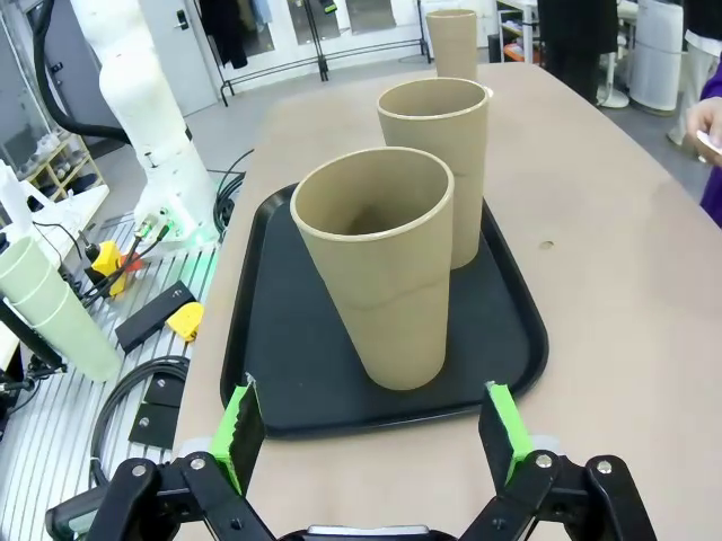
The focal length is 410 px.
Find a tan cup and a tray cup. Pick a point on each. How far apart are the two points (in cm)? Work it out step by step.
Tan cup: pixel (372, 213), depth ≈ 26.5 cm
Tray cup: pixel (452, 27), depth ≈ 54.6 cm
Difference in the image plane ≈ 37.5 cm
Depth difference = 54.6 − 26.5 = 28.1 cm
Total distance = √(difference in the image plane² + depth difference²) = √(37.5² + 28.1²) = 46.9 cm
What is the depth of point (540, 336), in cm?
29.3
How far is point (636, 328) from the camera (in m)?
0.292
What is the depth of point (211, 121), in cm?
326.0
